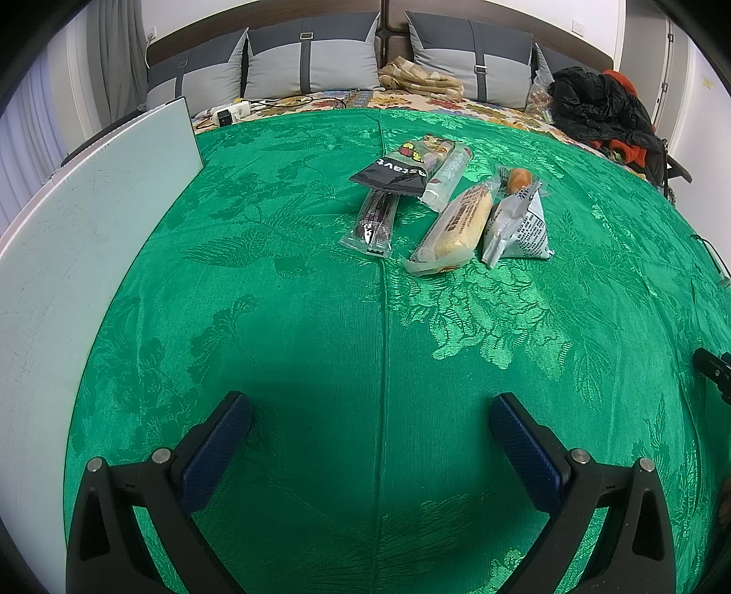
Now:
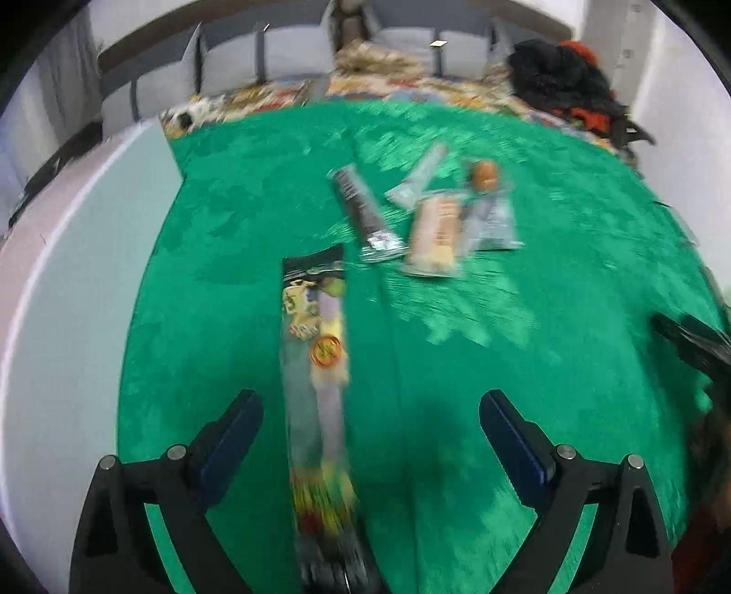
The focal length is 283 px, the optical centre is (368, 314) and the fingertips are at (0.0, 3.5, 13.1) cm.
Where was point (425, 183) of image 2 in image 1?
[454, 184]
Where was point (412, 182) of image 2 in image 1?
[440, 181]
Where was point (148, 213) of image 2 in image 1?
[158, 189]
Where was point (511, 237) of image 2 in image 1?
[545, 246]
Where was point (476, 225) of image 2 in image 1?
[505, 226]
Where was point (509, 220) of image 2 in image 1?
[542, 226]
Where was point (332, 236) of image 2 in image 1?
[337, 226]
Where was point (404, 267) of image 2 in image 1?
[412, 264]
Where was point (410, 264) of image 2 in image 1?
[420, 260]
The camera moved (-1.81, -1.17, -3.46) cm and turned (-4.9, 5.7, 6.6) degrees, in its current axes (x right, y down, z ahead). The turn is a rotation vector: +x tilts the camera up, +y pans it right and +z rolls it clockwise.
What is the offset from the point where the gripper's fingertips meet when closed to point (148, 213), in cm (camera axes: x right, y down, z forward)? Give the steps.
Match in image 1: (158, 189)
Lens distortion: too large to triangulate
Depth by eye: about 19.9 cm
Right of the camera: about -21.5 cm
Down from the camera: about -9.9 cm
Offset = (right, down, depth) - fingertips = (-21.5, -9.9, 19.9) - (0.0, 3.5, 13.1) = (-21.5, -13.4, 6.8) cm
Would the fingertips close on that exact spot? no
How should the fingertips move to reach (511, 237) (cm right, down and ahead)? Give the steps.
Match in image 1: (545, 246)
Lens distortion: too large to triangulate
Depth by eye: about 20.2 cm
Right of the camera: about 11.6 cm
Down from the camera: about -6.2 cm
Offset = (right, down, depth) - fingertips = (11.6, -6.2, 20.2) - (0.0, 3.5, 13.1) = (11.6, -9.7, 7.1) cm
Would the fingertips close on that exact spot? no
